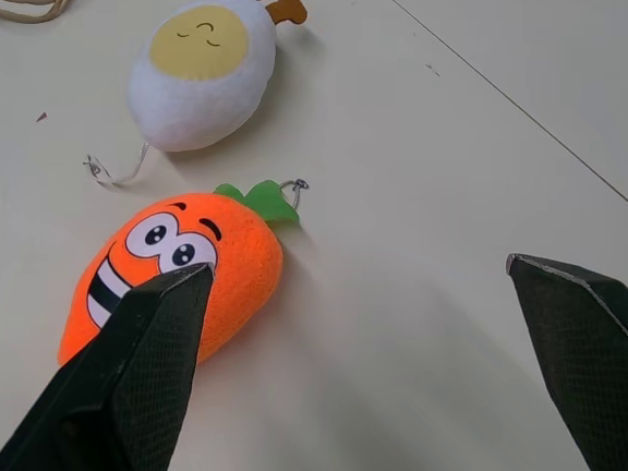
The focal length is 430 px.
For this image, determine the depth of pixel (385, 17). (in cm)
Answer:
around 28.4 centimetres
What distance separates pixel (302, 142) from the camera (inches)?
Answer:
around 9.5 inches
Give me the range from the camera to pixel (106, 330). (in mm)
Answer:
around 68 millimetres
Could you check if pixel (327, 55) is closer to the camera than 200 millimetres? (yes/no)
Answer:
no
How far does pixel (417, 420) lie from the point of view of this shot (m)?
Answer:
around 0.173 metres
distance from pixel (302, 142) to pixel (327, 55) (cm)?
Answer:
around 7.0 centimetres
